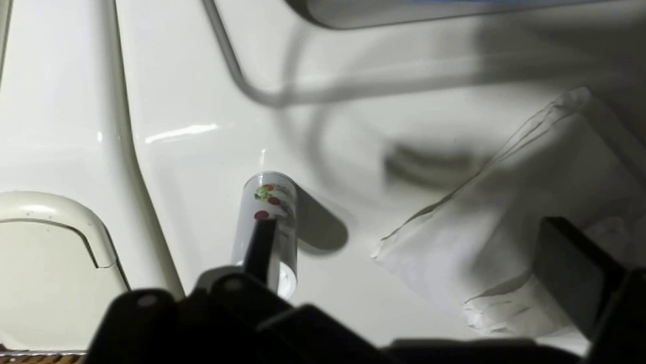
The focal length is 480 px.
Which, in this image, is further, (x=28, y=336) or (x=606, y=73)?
(x=28, y=336)

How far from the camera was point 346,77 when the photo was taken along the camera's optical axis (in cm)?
32.8

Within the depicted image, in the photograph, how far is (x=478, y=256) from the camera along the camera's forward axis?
0.35m

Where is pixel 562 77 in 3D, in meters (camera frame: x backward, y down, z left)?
(-0.318, -0.069, -0.158)

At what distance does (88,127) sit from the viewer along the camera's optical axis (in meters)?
0.32

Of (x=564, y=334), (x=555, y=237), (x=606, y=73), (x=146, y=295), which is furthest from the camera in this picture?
(x=564, y=334)

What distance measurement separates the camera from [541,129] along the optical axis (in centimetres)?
31.0

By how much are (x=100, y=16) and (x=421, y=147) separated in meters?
0.23

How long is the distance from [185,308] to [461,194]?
0.836 ft

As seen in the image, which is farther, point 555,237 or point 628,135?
point 628,135

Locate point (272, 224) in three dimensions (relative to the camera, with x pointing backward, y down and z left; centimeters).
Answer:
(-14.8, 1.3, 1.6)

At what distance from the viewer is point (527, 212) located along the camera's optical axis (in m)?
0.33

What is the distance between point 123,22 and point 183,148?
0.303 feet

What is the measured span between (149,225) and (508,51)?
0.929 ft

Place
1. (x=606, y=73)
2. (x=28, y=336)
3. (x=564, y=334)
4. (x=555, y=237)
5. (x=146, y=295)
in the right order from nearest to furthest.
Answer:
1. (x=146, y=295)
2. (x=555, y=237)
3. (x=606, y=73)
4. (x=564, y=334)
5. (x=28, y=336)

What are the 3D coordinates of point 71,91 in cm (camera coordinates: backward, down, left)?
(-31.3, -5.9, 16.4)

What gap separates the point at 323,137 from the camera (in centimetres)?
33.2

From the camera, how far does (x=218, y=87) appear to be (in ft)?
1.06

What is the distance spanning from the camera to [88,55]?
313 mm

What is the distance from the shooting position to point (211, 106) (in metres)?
0.32

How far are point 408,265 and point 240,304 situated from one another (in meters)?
0.28

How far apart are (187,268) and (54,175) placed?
119 millimetres
